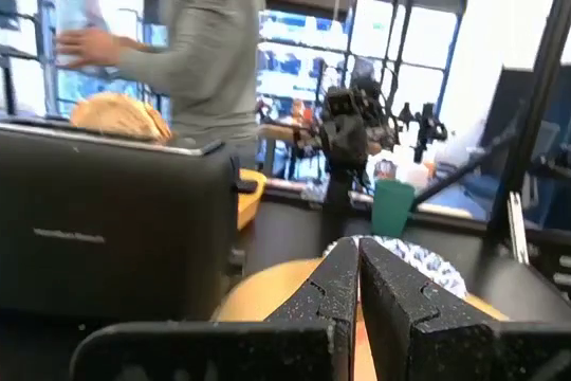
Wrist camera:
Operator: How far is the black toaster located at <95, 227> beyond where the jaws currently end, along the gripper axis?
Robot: 0.17 m
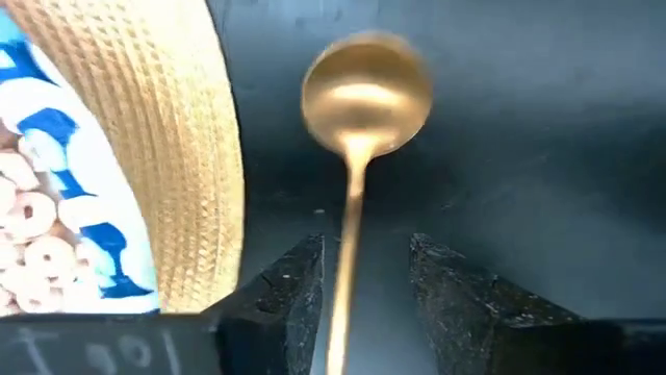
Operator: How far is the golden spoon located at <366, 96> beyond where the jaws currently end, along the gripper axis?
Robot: 0.02 m
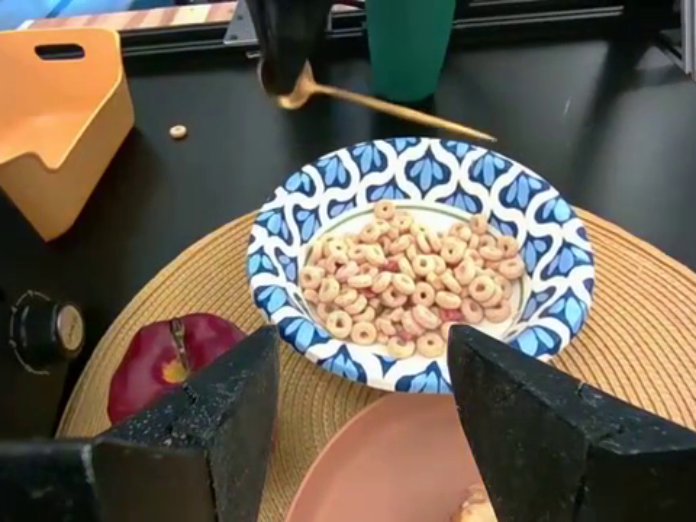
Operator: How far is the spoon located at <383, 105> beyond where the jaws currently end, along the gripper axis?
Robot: 0.35 m
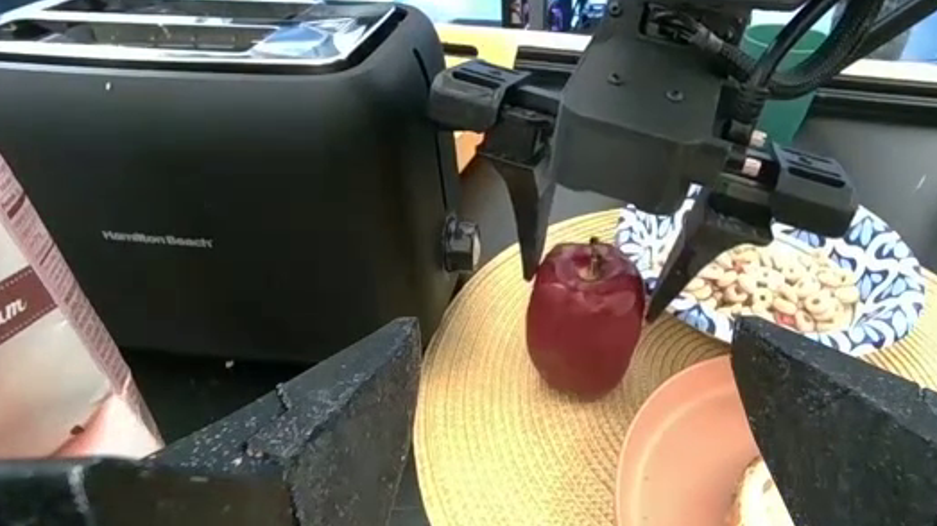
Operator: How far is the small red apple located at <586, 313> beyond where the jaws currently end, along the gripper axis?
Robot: 0.15 m
